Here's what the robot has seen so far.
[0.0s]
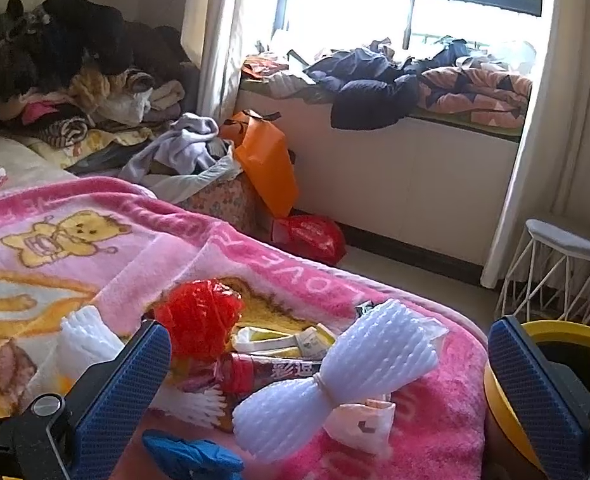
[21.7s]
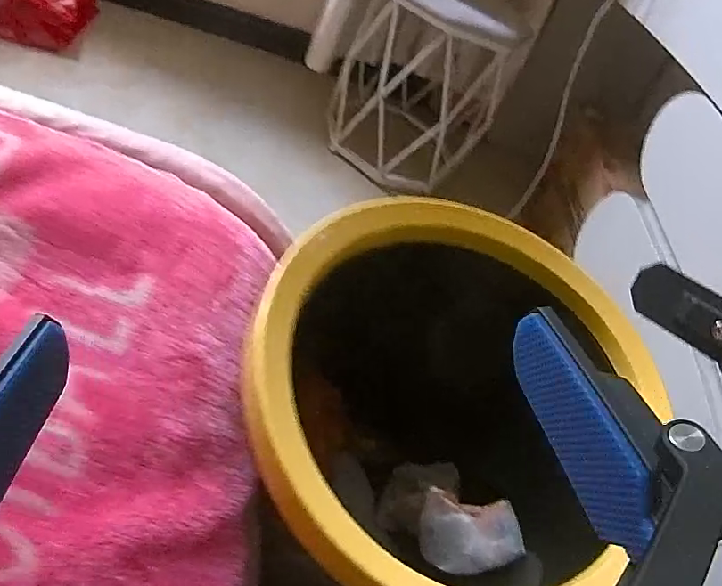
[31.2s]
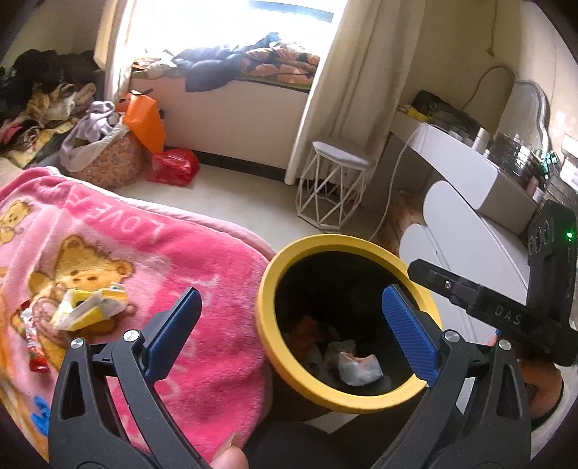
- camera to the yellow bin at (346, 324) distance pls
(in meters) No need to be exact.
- 0.4 metres
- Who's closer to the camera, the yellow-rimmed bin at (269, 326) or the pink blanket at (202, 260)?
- the yellow-rimmed bin
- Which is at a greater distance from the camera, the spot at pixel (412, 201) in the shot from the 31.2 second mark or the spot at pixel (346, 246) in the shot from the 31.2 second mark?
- the spot at pixel (412, 201) in the shot from the 31.2 second mark
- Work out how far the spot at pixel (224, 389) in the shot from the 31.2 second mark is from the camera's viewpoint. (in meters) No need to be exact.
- 0.2 metres
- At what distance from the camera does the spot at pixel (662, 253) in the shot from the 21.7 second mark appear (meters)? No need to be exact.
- 0.7 metres
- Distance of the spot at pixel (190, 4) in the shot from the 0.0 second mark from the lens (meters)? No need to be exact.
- 1.7 metres
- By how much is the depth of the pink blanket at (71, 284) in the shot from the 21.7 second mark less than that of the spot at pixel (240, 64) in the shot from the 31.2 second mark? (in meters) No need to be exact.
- 0.8 metres
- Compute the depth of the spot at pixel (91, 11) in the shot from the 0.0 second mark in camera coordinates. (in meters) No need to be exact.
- 1.4 metres
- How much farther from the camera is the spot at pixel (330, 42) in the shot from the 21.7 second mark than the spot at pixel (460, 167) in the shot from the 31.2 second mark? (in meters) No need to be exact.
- 0.6 metres
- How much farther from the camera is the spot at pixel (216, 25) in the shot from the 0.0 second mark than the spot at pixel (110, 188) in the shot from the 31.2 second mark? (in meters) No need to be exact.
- 0.6 metres
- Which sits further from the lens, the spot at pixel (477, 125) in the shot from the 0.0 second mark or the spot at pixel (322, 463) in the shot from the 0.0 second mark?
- the spot at pixel (477, 125) in the shot from the 0.0 second mark
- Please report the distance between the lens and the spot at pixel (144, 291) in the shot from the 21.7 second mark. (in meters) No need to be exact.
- 0.3 metres
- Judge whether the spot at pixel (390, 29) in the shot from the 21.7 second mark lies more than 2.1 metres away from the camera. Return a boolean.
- false
